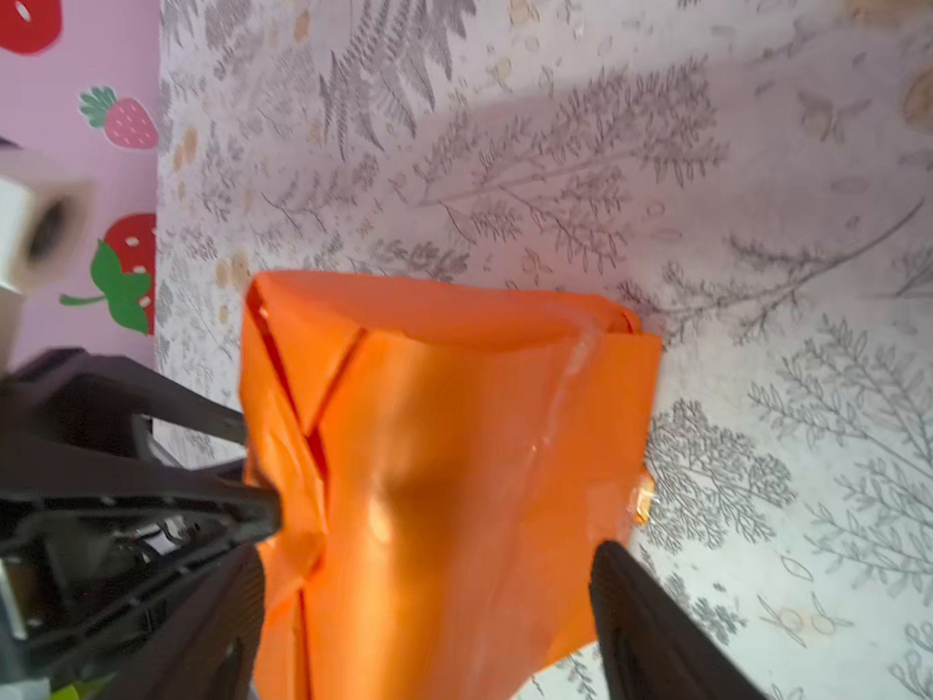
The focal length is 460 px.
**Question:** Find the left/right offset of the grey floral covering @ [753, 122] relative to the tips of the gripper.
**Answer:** 11.8 centimetres to the right, roughly.

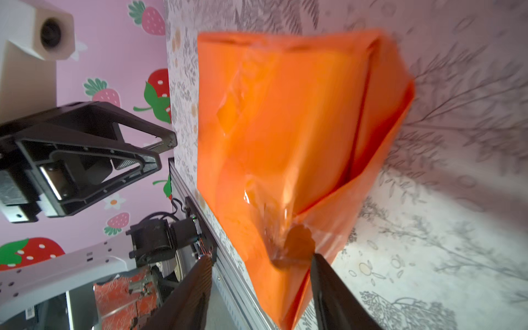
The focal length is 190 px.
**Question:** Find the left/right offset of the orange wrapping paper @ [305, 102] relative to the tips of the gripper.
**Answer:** 1.6 centimetres to the right, roughly.

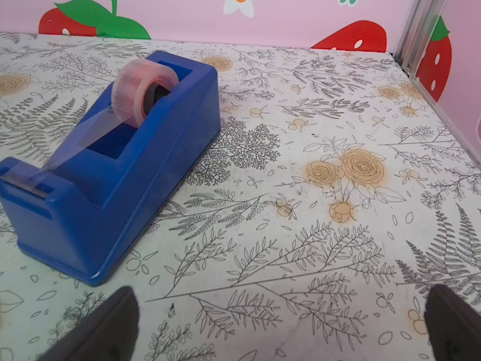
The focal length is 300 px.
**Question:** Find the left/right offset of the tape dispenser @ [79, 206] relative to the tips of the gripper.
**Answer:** 10.7 centimetres to the left, roughly.

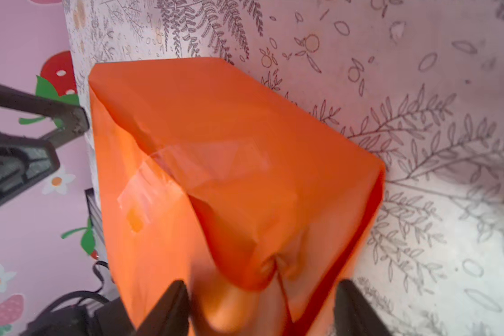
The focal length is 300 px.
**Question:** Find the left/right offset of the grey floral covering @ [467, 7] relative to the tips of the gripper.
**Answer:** 6.7 centimetres to the right, roughly.

